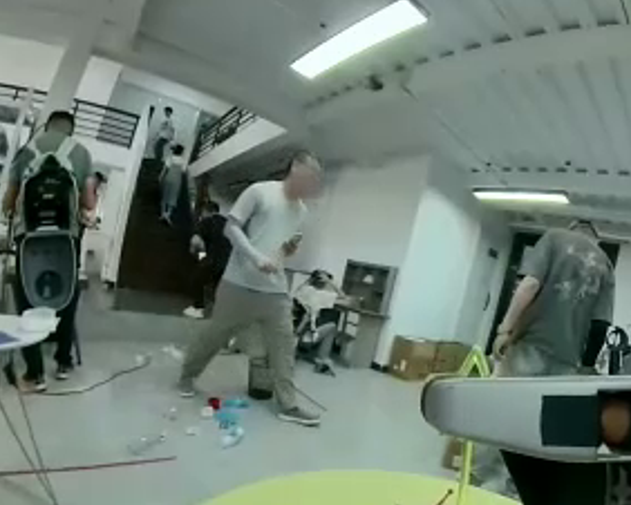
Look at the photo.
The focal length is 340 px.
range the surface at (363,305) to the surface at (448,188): 2.0 meters
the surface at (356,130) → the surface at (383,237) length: 1.4 meters
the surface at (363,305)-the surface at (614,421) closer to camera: the surface at (614,421)
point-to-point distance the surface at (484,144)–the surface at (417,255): 1.6 meters
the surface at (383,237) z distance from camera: 4.6 meters
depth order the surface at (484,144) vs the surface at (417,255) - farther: the surface at (417,255)
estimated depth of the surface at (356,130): 4.6 meters
